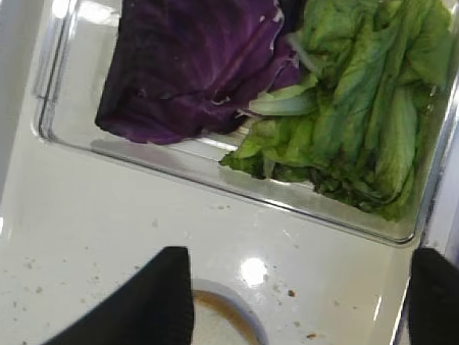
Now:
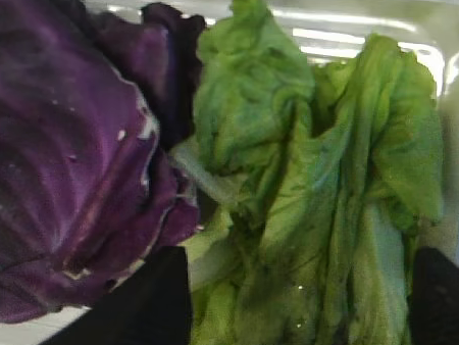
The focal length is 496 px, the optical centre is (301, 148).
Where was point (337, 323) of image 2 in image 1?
[372, 148]
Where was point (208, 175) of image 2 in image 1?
[305, 53]
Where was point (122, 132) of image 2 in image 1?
[263, 16]
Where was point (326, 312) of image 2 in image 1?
[366, 143]
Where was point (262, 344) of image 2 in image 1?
[325, 154]
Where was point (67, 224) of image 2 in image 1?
[218, 70]
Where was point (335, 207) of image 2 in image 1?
[379, 82]
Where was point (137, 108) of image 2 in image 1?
[273, 4]
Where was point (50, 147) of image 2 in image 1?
[216, 22]
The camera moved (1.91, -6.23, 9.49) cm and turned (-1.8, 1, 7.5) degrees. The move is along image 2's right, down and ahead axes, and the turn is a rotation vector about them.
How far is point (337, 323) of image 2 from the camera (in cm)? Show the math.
Same point in image 1: (372, 148)
Lens distortion: small
With the camera's turn undone = (372, 148) rotated by (1.8, -1, -7.5) degrees = (362, 124)
Disparity in y = 124 - 323 = -199 px
Pixels from centre = 124 - 148 = -24 px
Depth = (focal length × move down - pixels from centre × move ahead) / disparity = (496 × (-6.23) - (-24) × 9.49) / (-199) = (-3090.08 - (-227.76)) / (-199) = -2862.32 / (-199) = 14.4 cm
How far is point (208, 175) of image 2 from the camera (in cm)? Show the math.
Same point in image 1: (305, 53)
Lens distortion: small
With the camera's turn undone = (305, 53) rotated by (1.8, -1, -7.5) degrees = (283, 38)
Disparity in y = 38 - 175 = -137 px
Pixels from centre = 38 - 148 = -110 px
Depth = (focal length × move down - pixels from centre × move ahead) / disparity = (496 × (-6.23) - (-110) × 9.49) / (-137) = (-3090.08 - (-1043.9)) / (-137) = -2046.18 / (-137) = 14.9 cm
